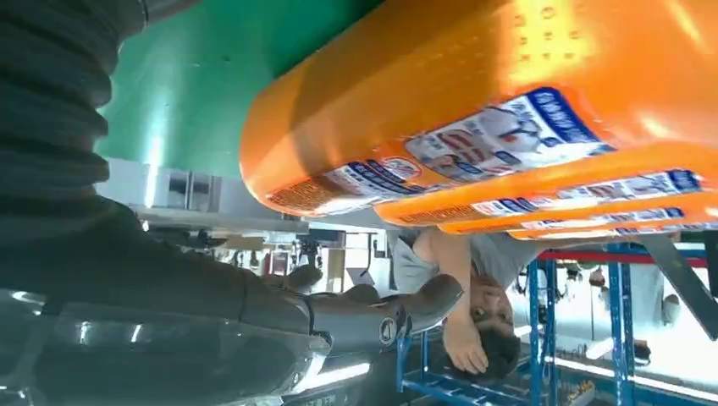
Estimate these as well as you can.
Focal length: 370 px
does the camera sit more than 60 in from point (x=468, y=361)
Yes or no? no
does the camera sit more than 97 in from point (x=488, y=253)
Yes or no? no
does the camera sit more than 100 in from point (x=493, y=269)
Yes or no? no
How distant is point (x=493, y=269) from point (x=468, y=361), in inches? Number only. 12.7
